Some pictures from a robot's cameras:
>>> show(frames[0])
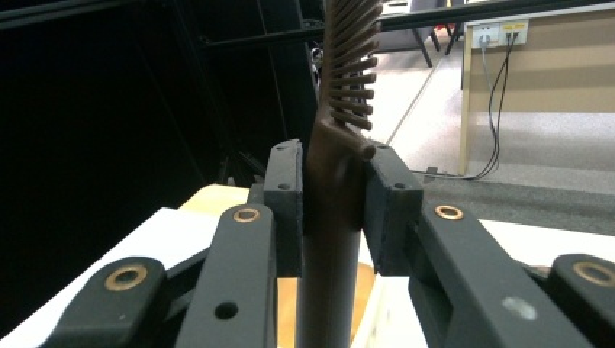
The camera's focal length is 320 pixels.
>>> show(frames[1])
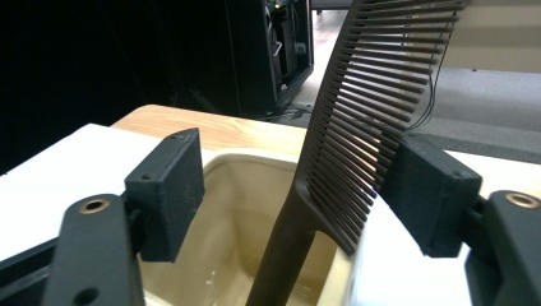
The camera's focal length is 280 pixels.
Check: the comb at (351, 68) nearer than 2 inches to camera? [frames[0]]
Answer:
no
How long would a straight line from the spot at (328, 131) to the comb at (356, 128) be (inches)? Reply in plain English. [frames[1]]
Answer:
It comes to 0.4 inches.
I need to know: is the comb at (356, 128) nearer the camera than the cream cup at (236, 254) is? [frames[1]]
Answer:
yes
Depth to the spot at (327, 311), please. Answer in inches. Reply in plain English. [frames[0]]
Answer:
About 4.1 inches.
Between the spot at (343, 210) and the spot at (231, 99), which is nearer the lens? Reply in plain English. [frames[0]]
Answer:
the spot at (343, 210)
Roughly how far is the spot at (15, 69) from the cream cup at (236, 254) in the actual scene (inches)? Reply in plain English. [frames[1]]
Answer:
My estimate is 39.1 inches.
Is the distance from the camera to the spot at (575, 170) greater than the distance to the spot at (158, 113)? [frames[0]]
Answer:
yes
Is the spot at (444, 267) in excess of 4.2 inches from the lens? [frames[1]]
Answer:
yes
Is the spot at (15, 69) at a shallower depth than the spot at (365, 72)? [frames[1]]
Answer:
no
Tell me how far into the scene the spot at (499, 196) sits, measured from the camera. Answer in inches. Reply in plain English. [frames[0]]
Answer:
Maybe 53.6 inches.
